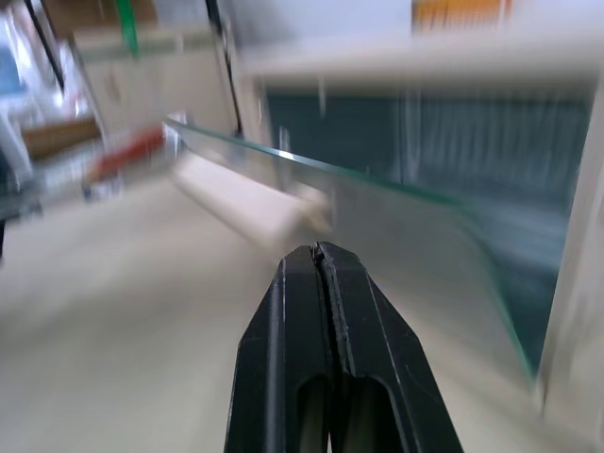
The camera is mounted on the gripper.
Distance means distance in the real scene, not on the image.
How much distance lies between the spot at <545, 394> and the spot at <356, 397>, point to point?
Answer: 17.9 cm
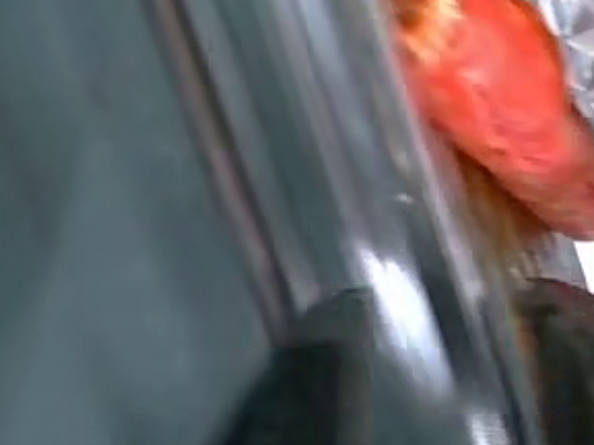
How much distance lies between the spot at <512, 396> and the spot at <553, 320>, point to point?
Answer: 1.2 cm
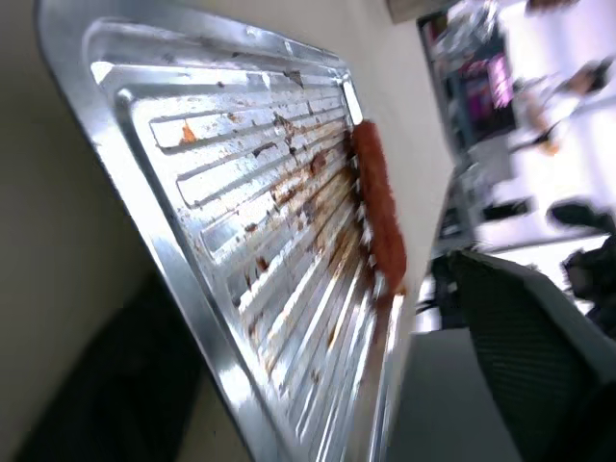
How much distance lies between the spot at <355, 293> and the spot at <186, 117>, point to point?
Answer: 11.5 cm
